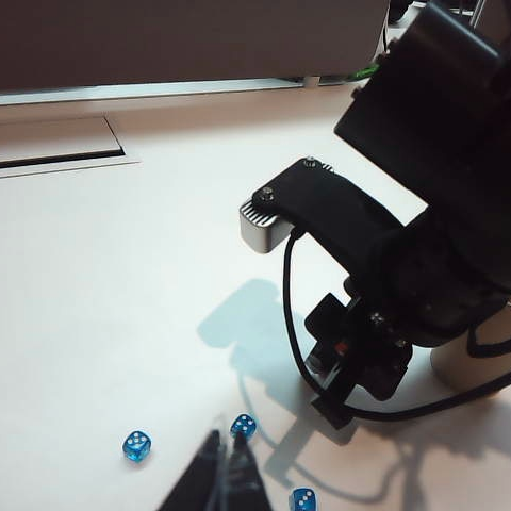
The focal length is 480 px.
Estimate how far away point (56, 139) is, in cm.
52.0
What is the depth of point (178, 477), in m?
0.269
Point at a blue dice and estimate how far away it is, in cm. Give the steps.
Position in the image: (135, 446)
Edge pixels: (127, 435), (147, 456)
Size in pixels = √((147 - 127)² + (456 - 435)²) = 29 px
True size ≈ 1.6 cm
Depth = focal length · true size / size in pixels = 480 · 1.6 / 29 = 26.5 cm
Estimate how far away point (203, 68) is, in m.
0.631
